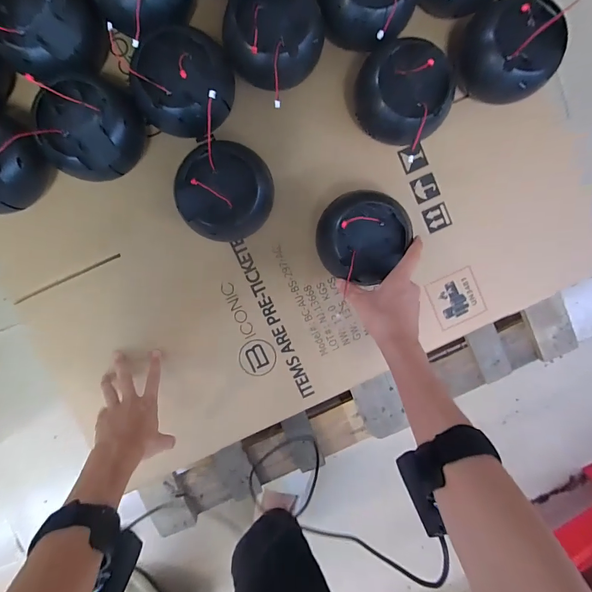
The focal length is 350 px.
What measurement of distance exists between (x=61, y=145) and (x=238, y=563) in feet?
2.560

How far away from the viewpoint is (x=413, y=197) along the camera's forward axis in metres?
0.543

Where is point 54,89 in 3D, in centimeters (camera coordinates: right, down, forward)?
(-29.2, -25.0, 40.3)

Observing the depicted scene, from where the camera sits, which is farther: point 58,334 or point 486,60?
point 58,334

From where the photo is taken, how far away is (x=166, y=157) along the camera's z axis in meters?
0.499

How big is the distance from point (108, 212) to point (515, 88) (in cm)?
59.8

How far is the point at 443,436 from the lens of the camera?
0.316m

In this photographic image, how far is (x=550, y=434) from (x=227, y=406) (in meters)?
0.773

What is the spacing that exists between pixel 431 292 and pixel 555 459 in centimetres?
62.5

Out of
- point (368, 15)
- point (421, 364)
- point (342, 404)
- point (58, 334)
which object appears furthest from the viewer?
point (342, 404)

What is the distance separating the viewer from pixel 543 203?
52.2 cm

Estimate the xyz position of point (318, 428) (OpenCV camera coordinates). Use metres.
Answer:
(0.044, 0.260, 0.726)

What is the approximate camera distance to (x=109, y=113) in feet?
1.374

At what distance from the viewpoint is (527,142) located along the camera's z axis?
54.2 cm

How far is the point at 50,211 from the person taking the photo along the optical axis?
508mm

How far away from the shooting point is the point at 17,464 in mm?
797

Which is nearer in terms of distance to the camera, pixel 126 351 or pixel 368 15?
pixel 368 15

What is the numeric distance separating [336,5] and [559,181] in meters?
0.395

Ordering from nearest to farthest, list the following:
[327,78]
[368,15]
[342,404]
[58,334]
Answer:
[368,15], [327,78], [58,334], [342,404]

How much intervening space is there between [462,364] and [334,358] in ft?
1.031

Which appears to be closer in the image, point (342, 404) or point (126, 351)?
point (126, 351)

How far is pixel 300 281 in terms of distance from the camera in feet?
1.811

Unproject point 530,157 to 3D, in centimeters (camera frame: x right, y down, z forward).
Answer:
(36.4, -21.7, 53.9)
